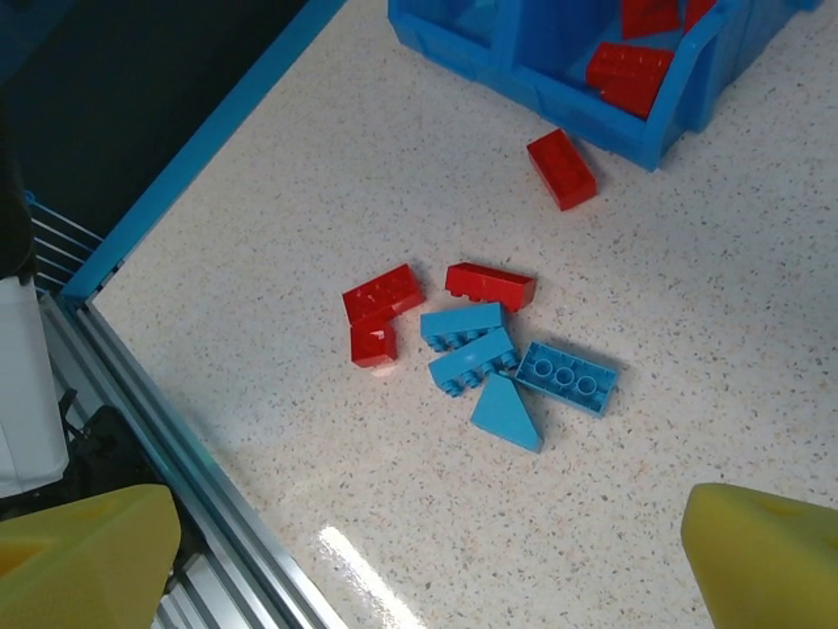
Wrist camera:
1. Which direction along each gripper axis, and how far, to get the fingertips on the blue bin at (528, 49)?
86 mm to the right; 87 mm up; 410 mm forward
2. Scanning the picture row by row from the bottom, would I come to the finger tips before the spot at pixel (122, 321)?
yes
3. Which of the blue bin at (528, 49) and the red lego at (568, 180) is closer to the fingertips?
the red lego
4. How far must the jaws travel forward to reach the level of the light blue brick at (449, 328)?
roughly 279 mm
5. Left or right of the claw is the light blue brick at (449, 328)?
right
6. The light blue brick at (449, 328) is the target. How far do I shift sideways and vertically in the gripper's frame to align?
19 mm to the right; 106 mm down
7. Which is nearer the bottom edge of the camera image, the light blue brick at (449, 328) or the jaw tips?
the jaw tips
